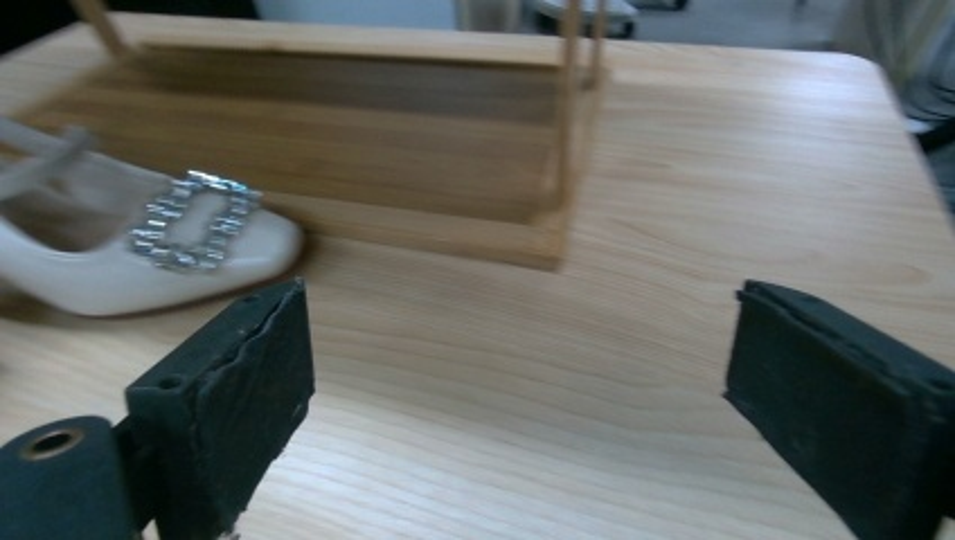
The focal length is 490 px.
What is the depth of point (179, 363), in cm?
6.2
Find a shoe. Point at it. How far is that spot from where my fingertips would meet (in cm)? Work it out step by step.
Where the fingertips would meet: pixel (515, 298), depth ≈ 11.2 cm
Shoe: pixel (127, 241), depth ≈ 21.6 cm
Forward = object depth - fingertip depth = 21.6 - 11.2 = 10.4 cm
Right of the fingertips ≈ -16.4 cm
Down from the fingertips ≈ -1.9 cm
Straight-line distance = sqrt(forward^2 + right^2 + down^2) = sqrt(10.4^2 + (-16.4)^2 + (-1.9)^2) = 19.5 cm
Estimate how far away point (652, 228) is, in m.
0.254
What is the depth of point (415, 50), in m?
0.421
